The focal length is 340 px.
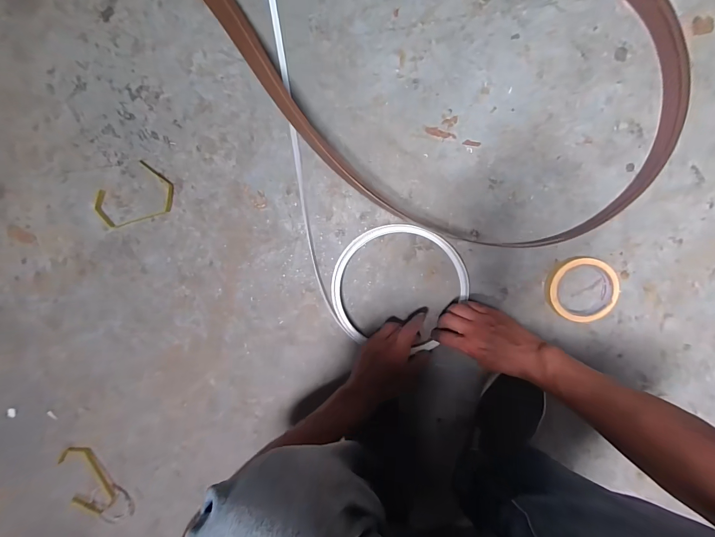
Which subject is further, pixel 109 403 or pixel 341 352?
pixel 109 403

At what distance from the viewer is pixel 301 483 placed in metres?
0.231

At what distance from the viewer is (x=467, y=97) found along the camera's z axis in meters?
0.516

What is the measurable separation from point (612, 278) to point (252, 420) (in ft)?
2.132

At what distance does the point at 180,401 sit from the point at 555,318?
67.7 centimetres

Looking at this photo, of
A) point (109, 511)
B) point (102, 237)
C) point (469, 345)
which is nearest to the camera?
point (469, 345)

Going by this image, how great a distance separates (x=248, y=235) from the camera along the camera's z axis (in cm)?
58.5

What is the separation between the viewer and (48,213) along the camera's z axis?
0.625 meters

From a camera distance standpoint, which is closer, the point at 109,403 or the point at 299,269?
the point at 299,269

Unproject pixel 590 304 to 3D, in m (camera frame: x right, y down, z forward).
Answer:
(0.368, 0.058, 0.538)

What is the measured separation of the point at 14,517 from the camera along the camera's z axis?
2.399 feet

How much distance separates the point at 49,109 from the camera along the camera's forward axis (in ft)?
1.942

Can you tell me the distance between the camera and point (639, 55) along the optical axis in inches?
19.29

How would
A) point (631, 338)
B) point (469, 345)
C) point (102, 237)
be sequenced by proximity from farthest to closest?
point (102, 237), point (631, 338), point (469, 345)

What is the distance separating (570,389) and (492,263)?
0.687 feet

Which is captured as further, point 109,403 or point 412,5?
point 109,403

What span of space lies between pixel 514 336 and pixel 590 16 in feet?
1.562

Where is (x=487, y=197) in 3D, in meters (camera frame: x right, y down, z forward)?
(0.204, -0.112, 0.536)

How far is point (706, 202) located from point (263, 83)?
0.702m

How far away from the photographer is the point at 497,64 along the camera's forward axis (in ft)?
1.665

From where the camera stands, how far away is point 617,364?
0.553m

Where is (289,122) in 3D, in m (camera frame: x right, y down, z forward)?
(-0.110, -0.234, 0.545)

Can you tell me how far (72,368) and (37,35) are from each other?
59.9cm
